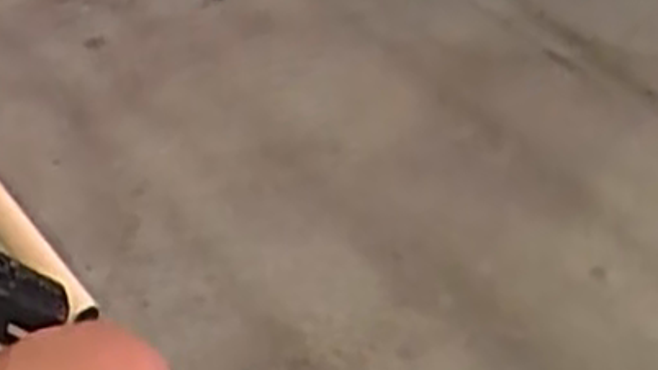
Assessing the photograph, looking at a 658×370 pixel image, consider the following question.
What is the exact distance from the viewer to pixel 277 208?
4.007 ft

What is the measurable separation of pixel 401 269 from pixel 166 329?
0.24 m

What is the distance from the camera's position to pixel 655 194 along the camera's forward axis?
1328 mm

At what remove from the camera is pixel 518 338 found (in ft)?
3.72

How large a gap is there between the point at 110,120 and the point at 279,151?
187 mm

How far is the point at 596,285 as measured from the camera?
1197mm

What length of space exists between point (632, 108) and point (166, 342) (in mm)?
630

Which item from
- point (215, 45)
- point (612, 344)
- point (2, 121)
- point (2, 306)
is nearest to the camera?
point (2, 306)

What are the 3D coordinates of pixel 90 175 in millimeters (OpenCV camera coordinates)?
(-243, -10, 1220)

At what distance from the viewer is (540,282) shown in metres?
1.18

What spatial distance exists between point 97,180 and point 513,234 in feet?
1.38

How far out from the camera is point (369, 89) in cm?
134.0

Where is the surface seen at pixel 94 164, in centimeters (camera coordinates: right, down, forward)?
(-24.2, -2.2, 123.0)

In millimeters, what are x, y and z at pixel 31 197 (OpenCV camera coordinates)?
(-298, 12, 1191)

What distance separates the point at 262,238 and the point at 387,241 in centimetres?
12.3

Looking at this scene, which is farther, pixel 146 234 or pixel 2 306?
pixel 146 234

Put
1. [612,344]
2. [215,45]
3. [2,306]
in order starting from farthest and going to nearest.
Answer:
[215,45], [612,344], [2,306]

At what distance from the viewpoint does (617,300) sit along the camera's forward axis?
118.7 cm

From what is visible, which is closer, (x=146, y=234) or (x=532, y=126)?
(x=146, y=234)

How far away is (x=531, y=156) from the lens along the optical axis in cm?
134.2

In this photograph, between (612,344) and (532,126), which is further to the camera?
(532,126)

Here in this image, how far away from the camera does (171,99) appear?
51.52 inches

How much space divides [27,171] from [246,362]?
12.68 inches
